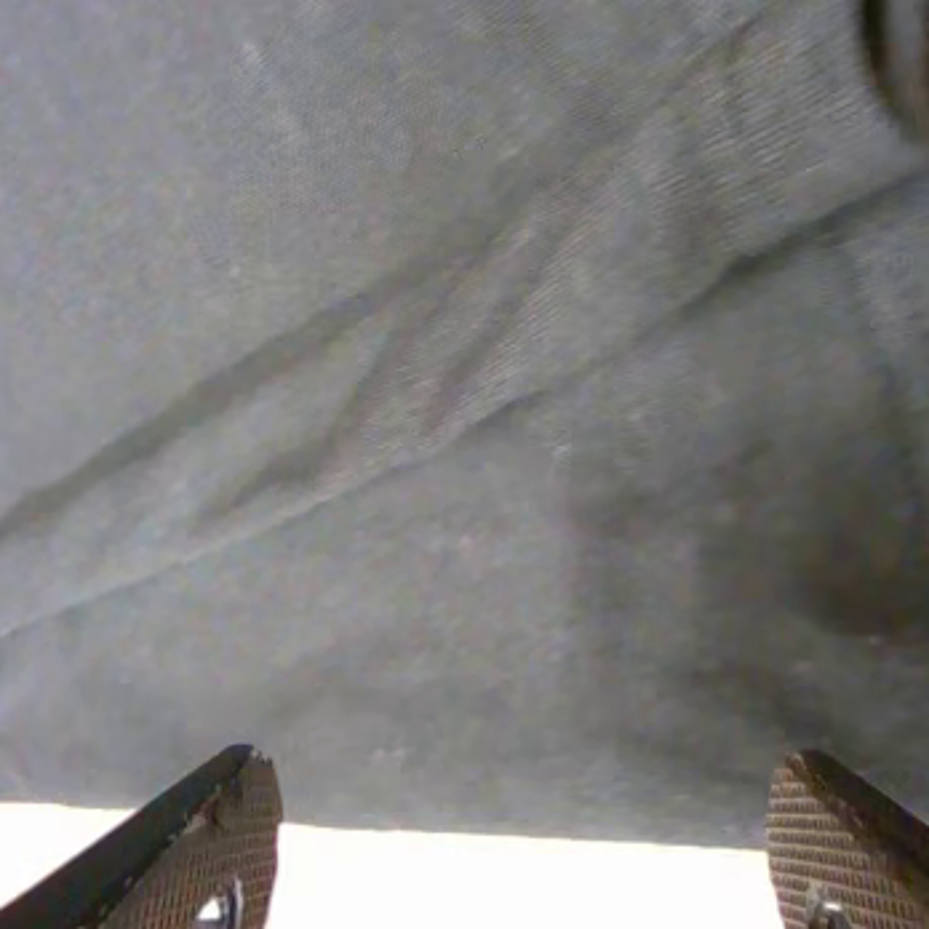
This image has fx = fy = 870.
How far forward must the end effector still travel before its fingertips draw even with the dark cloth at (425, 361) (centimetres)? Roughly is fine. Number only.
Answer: 7
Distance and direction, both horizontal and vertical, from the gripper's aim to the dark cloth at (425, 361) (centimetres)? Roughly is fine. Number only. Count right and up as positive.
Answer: -2, 3
